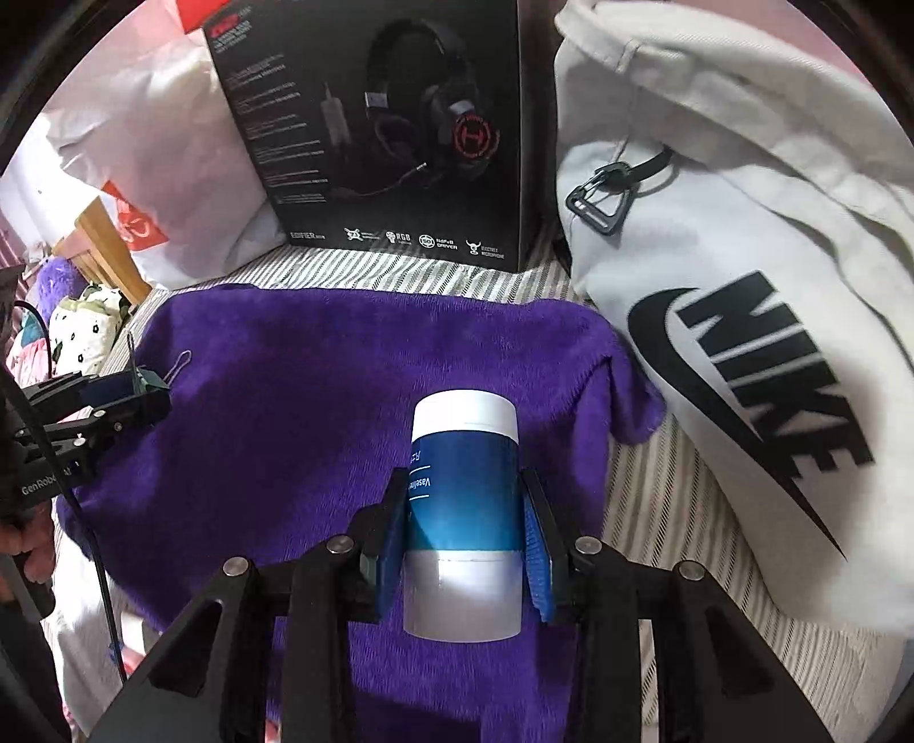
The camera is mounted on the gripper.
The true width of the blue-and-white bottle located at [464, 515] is 32 mm.
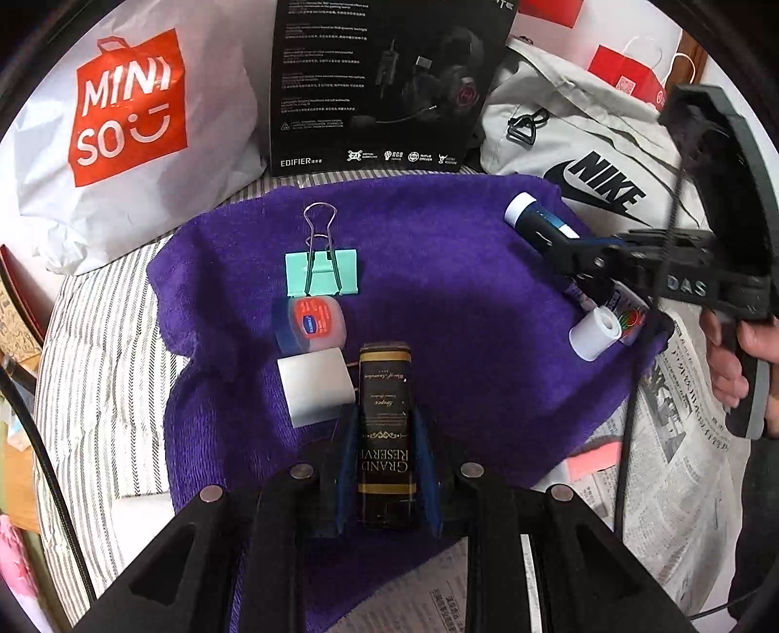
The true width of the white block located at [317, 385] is 28 mm.
